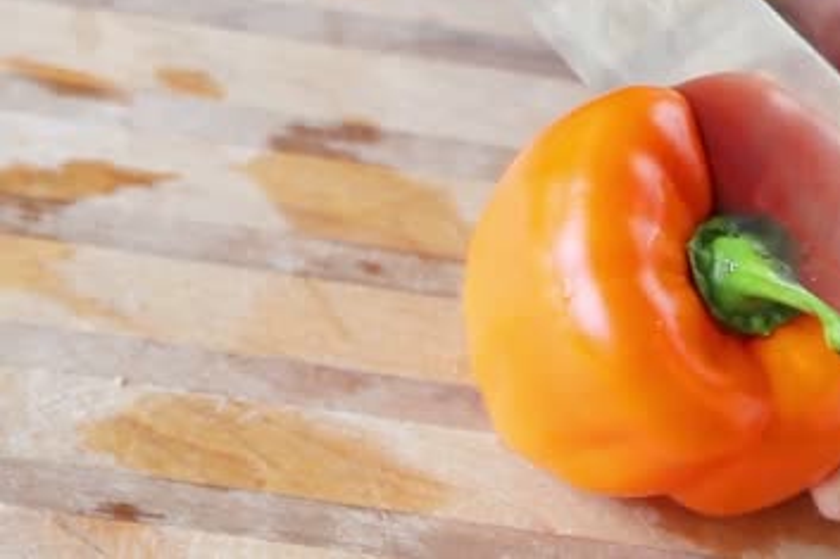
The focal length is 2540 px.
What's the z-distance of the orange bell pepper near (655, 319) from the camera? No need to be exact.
0.49 metres

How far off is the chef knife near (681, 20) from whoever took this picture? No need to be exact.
0.52 metres

